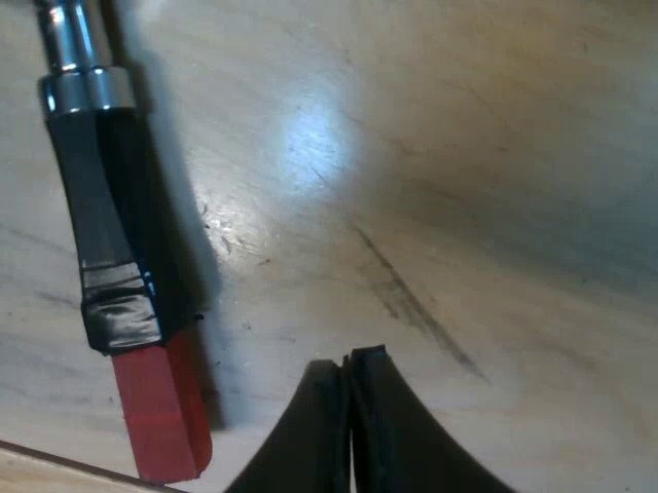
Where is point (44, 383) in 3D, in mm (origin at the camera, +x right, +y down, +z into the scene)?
(-105, 45, 227)

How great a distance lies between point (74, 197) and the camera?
18.6 centimetres

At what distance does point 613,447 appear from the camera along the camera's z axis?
0.693ft

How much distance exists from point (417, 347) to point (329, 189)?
0.060 metres

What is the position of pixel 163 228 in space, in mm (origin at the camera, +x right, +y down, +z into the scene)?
(-55, -9, 200)

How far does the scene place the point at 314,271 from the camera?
0.205m

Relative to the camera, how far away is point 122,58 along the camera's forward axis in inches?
7.61

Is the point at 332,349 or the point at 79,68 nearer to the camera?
the point at 79,68

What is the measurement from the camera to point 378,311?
0.207 metres

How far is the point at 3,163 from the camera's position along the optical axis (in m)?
0.206

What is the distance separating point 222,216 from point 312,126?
41 millimetres

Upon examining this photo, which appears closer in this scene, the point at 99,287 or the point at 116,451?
the point at 99,287

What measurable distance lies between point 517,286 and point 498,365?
2.8cm

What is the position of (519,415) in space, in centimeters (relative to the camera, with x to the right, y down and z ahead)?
(6.1, 5.3, 21.2)

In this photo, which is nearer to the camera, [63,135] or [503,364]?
[63,135]

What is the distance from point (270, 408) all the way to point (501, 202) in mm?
105

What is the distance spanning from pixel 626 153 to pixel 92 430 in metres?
0.203

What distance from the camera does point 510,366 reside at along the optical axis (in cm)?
20.7

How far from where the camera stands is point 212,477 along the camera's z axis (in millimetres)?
231

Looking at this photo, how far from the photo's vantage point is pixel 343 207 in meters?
0.199
